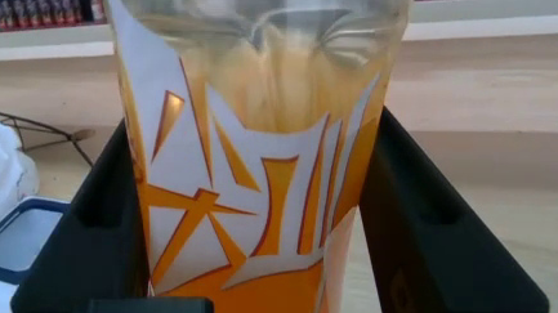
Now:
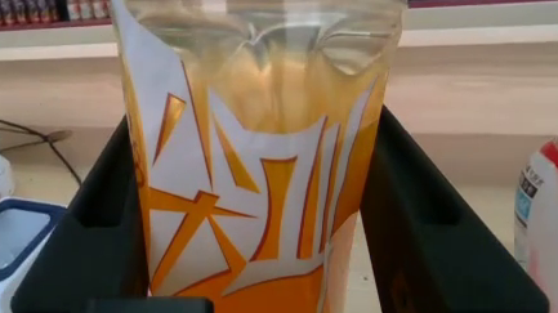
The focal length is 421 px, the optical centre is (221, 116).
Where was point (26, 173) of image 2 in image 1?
[50, 172]
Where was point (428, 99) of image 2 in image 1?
[465, 95]
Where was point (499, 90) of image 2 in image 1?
[544, 85]
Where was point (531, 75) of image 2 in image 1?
out of view
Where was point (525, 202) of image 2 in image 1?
out of view
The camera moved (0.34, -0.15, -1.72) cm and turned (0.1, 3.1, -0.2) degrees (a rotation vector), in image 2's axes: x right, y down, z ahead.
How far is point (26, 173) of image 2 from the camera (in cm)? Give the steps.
Match in image 1: (50, 172)
Lens distortion: small
Corrected for the turn = (50, 172) rotated by (-0.1, -3.1, 0.2) degrees = (23, 173)
Shift in x = 23 − 26 = -3 px, too small to triangulate
Depth ≈ 62.6 cm
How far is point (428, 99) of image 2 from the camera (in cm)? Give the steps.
Match in image 1: (465, 95)
Lens distortion: small
Corrected for the turn = (465, 95) rotated by (-0.1, -3.1, 0.2) degrees = (436, 97)
Shift in x = 436 − 428 = 8 px, too small to triangulate
Depth ≈ 57.9 cm
